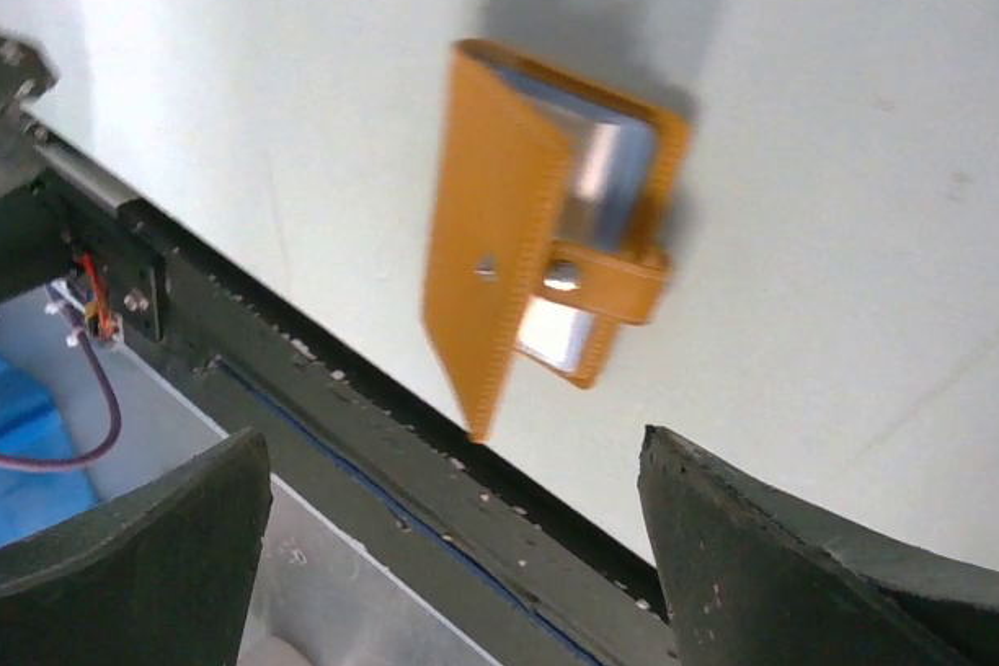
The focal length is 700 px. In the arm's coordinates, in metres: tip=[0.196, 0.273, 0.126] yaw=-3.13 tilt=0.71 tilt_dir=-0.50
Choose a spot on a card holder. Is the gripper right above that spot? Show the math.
Card holder: pixel (519, 273)
Where the gripper would land: (639, 284)
Offset right in the image ≈ -0.019 m
Offset up in the image ≈ 0.012 m
Image right, in the arm's axes = (cos(yaw), sin(yaw)) = (cos(-3.13), sin(-3.13)) = (-1.000, -0.012)
Image up, in the arm's axes = (-sin(yaw), cos(yaw)) = (0.012, -1.000)
Move = offset right · image right + offset up · image up = -0.019 · (-1.000, -0.012) + 0.012 · (0.012, -1.000) = (0.019, -0.012) m
Goal = tip + move = (0.196, 0.273) + (0.019, -0.012) = (0.215, 0.261) m
Distance to move = √(0.019² + (-0.012)²) = 0.022 m
Lined up (within 0.02 m)? 0.022 ≥ 0.02, so no
